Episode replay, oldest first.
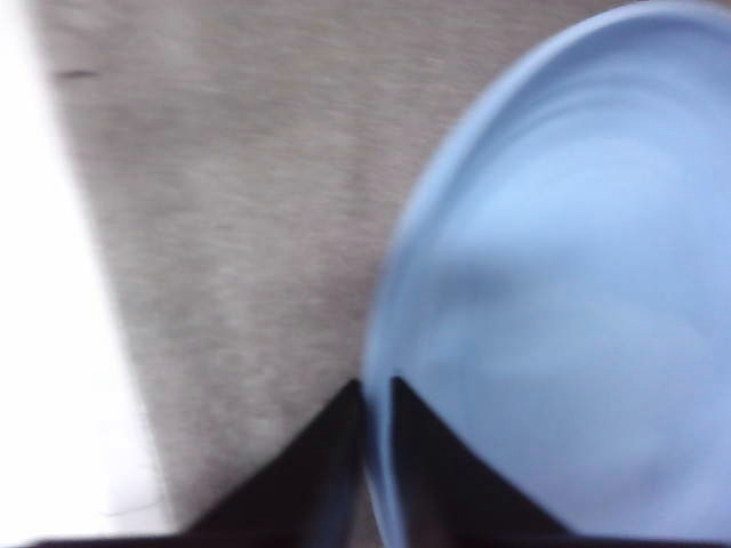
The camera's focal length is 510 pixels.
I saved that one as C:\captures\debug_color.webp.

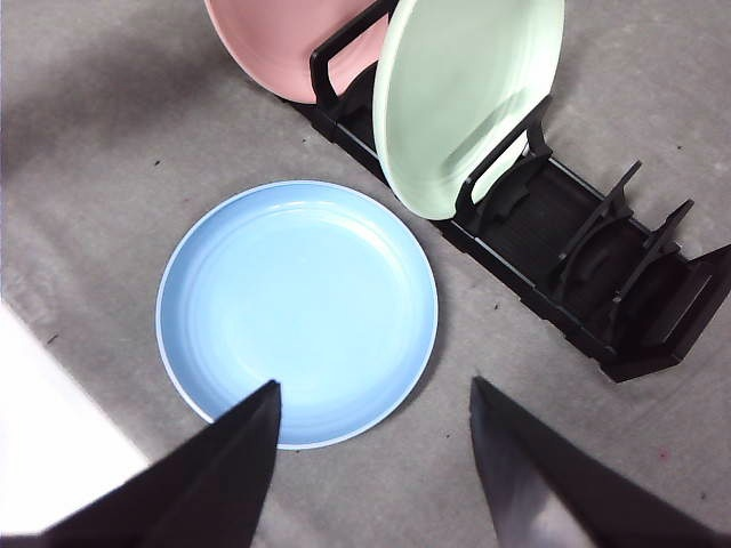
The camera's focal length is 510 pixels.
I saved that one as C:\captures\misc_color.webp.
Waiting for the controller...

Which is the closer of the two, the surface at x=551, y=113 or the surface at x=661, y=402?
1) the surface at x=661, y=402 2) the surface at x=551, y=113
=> 1
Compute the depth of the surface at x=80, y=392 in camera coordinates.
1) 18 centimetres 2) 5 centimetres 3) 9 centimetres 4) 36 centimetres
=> 4
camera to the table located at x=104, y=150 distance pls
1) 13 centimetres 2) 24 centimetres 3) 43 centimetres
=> 3
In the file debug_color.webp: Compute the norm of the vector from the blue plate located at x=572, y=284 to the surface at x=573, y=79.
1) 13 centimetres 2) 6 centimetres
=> 2
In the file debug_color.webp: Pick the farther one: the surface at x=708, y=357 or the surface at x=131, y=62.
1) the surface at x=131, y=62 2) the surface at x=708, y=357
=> 2
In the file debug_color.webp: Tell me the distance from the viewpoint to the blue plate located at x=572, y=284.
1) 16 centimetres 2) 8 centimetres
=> 1
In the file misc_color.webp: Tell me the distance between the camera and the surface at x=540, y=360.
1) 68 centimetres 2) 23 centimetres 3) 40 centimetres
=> 3
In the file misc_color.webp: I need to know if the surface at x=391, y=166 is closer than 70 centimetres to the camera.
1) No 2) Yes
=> 2
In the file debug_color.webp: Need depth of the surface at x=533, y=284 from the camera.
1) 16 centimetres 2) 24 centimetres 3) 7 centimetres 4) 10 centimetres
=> 1
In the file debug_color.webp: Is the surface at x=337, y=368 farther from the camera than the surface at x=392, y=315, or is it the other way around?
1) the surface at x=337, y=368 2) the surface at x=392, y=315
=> 1
